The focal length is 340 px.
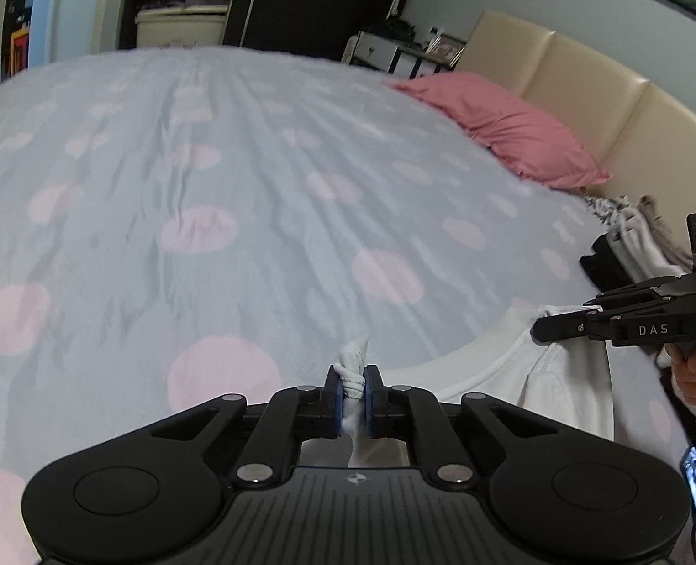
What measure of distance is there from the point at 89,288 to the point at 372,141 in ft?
1.644

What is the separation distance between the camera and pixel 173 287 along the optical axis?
0.768ft

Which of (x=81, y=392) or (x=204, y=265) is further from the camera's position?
(x=204, y=265)

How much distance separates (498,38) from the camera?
116.7 cm

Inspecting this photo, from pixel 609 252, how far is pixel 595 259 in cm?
3.6

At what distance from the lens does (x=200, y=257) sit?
10.38 inches

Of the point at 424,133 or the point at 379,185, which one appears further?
the point at 424,133

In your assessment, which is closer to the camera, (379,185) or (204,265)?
(204,265)

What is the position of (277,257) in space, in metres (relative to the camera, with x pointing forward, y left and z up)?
(0.290, 0.060, 0.022)

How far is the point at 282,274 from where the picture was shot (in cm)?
27.7

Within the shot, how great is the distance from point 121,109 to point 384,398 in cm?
60.7

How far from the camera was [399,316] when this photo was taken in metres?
0.283

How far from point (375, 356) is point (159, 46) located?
233.0 centimetres

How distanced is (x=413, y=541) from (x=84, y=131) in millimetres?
579

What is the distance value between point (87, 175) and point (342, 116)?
0.488 meters

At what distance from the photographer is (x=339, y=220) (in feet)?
1.169

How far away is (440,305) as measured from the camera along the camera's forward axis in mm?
310

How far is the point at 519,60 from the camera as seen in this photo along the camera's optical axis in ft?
3.637

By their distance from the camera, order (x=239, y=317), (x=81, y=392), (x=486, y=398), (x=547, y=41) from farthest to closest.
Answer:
1. (x=547, y=41)
2. (x=239, y=317)
3. (x=81, y=392)
4. (x=486, y=398)

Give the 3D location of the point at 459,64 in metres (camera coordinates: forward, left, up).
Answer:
(1.410, -0.548, 1.099)

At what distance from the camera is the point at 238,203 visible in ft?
1.075

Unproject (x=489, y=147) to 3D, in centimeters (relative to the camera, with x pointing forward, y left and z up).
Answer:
(84.2, -38.8, 37.5)

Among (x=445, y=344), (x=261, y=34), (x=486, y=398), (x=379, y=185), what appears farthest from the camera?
(x=261, y=34)
